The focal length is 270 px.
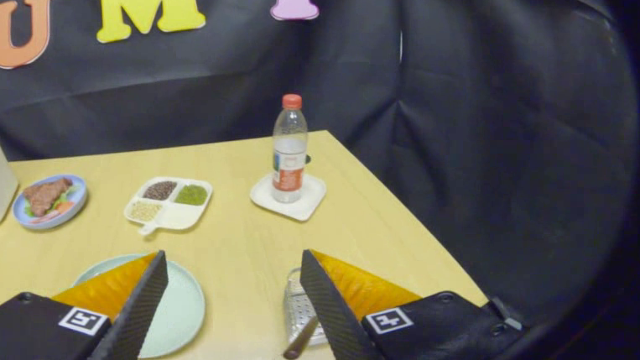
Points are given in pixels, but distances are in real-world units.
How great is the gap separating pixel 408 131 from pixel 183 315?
102.0 cm

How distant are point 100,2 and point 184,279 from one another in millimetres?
911

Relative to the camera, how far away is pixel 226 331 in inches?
11.09

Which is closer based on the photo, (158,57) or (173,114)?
(158,57)

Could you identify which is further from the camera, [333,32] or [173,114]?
[333,32]

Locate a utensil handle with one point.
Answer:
[302, 338]

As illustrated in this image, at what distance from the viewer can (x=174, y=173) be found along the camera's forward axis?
0.593 m

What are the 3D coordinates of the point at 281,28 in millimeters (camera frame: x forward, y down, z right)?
(762, -569, -99)

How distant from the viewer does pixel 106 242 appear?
36.2 centimetres

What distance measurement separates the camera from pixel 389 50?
898 mm

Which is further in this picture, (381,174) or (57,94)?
(381,174)

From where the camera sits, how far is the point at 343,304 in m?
0.101

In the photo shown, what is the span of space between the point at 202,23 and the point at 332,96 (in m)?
0.551

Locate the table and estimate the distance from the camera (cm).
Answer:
(235, 234), 45.0 cm

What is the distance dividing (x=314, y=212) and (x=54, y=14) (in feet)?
3.346

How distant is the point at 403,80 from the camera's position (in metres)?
0.972

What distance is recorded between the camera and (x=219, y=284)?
1.151ft

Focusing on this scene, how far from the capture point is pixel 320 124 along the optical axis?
1.020 metres

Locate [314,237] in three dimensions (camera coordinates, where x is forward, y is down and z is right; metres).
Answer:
(0.467, 0.114, -0.006)
